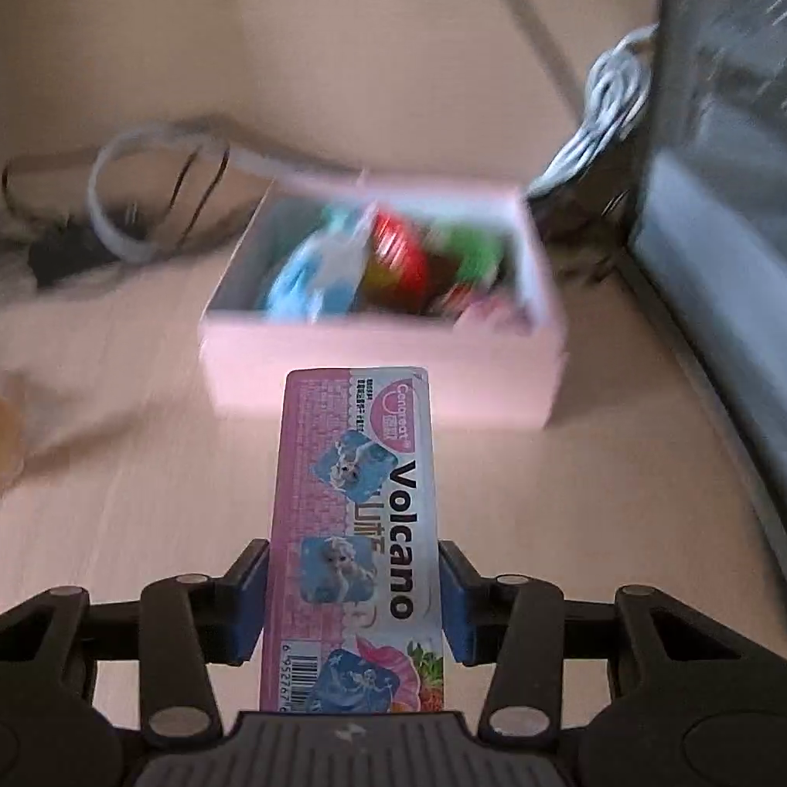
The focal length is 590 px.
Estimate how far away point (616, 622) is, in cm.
8.5
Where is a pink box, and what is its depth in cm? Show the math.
Location: (489, 378)
Edge pixels: (214, 292), (561, 307)
Span in the image = √((561 − 214)² + (307 − 292)²) = 347 px
Real span ≈ 19.7 cm
Depth = focal length × real span / span in the image = 590 × 19.7 / 347 = 33.5 cm
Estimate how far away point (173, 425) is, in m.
0.342
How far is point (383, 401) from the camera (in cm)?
14.5
